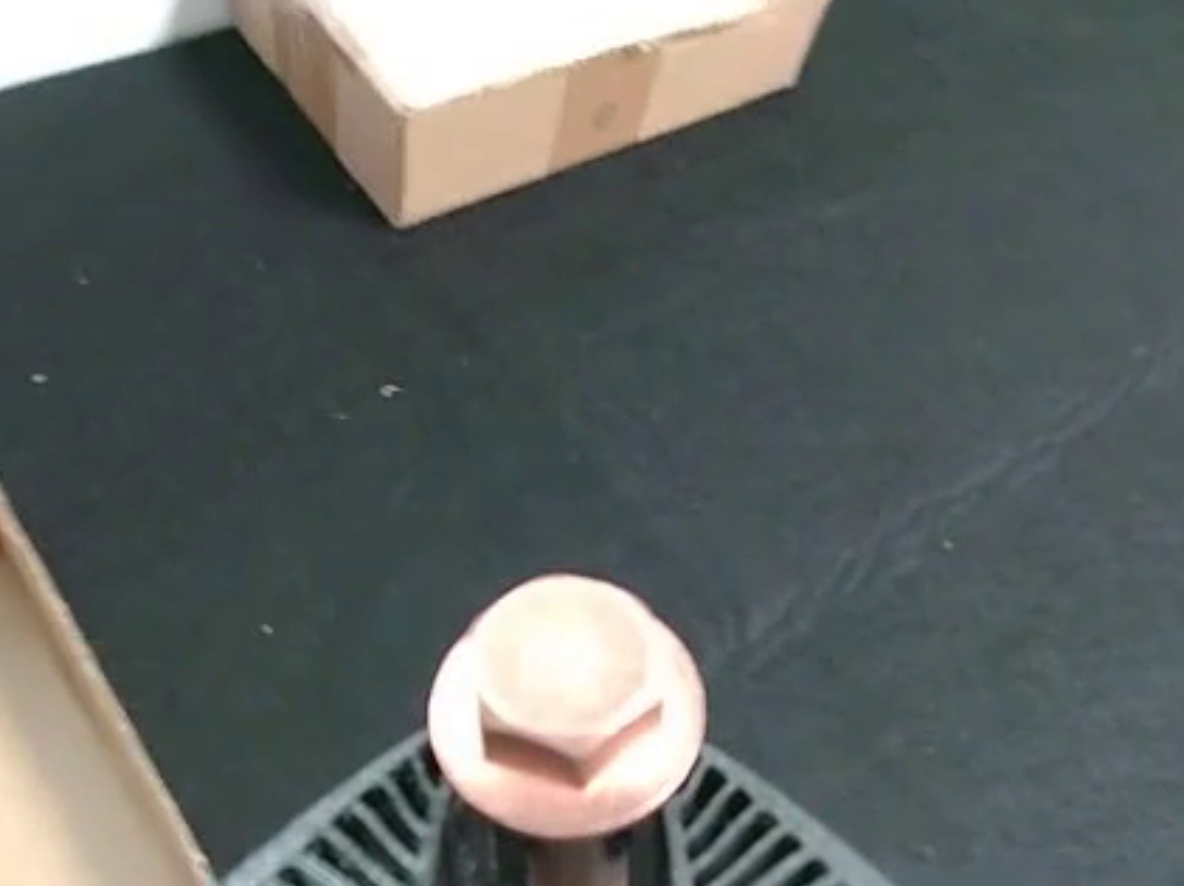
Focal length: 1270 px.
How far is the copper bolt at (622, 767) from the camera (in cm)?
10.6
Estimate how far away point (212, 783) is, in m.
0.323
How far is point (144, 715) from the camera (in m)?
0.330
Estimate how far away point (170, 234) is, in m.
0.423
